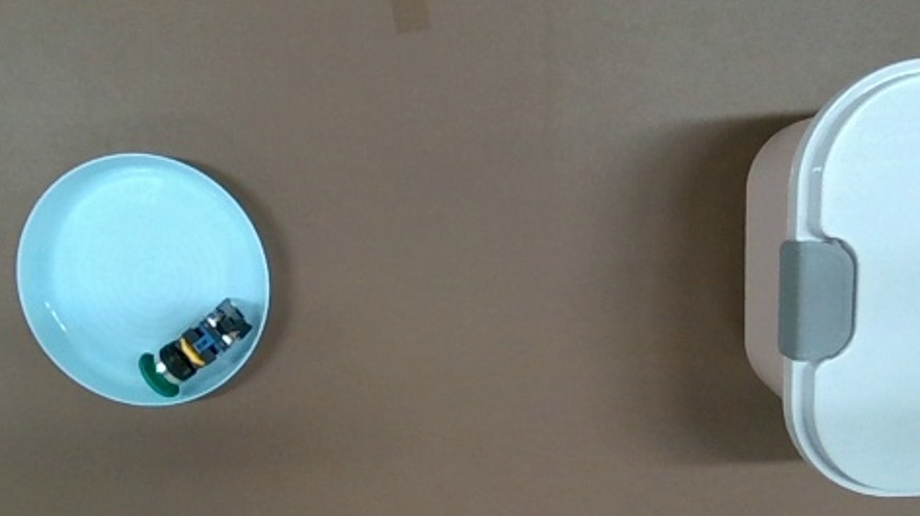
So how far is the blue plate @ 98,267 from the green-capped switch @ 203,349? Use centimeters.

11.0 cm or so.

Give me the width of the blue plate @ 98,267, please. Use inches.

It measures about 7.4 in.

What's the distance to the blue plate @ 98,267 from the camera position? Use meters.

0.562 m.

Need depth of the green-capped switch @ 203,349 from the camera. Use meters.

It's about 0.532 m away.

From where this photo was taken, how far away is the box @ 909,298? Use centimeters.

40.6 cm or so.

